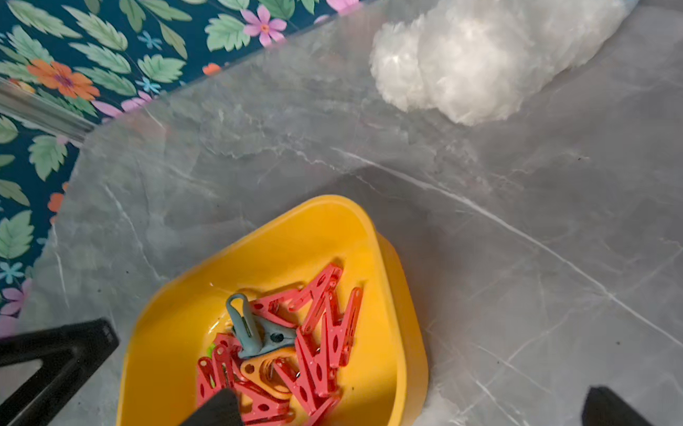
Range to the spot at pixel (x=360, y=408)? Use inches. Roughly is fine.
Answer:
10 inches
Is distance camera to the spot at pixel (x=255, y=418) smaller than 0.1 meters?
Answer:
no
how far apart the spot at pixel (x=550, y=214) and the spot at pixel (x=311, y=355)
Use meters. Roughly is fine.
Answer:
0.21 meters
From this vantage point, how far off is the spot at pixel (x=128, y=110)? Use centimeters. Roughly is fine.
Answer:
69 centimeters
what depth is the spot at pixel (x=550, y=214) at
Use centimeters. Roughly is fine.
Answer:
23 centimeters
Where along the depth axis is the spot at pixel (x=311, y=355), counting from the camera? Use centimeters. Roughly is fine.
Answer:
29 centimeters
